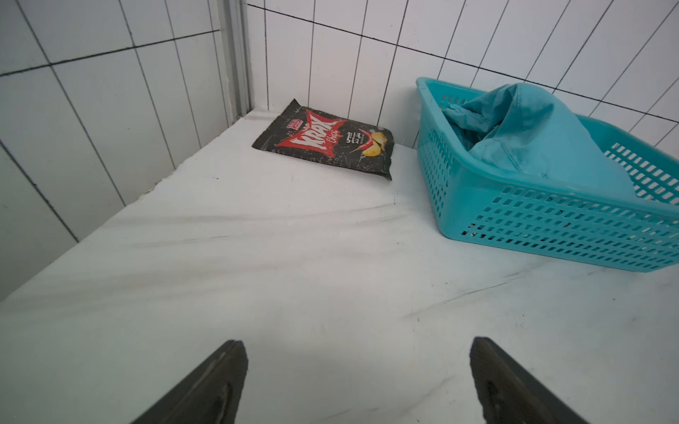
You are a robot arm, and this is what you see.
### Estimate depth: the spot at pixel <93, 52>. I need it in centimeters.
22.4 centimeters

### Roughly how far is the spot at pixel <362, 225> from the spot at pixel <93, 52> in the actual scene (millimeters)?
302 millimeters

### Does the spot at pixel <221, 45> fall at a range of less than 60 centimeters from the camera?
Yes

